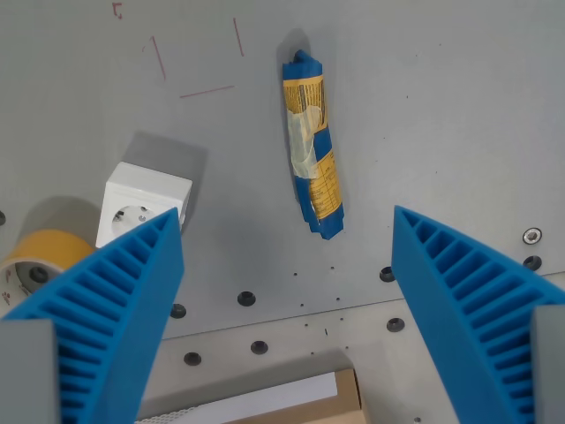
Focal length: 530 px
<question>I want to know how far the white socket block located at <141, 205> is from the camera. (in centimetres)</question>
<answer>Somewhere near 42.8 cm.</answer>
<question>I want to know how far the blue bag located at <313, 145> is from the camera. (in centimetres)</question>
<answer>Somewhere near 42.7 cm.</answer>
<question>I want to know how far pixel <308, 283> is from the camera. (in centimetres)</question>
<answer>Somewhere near 51.8 cm.</answer>
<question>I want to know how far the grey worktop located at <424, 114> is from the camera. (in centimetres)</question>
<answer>Somewhere near 44.7 cm.</answer>
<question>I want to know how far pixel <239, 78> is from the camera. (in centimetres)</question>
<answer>Somewhere near 43.1 cm.</answer>
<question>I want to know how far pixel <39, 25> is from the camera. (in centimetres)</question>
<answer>Somewhere near 41.1 cm.</answer>
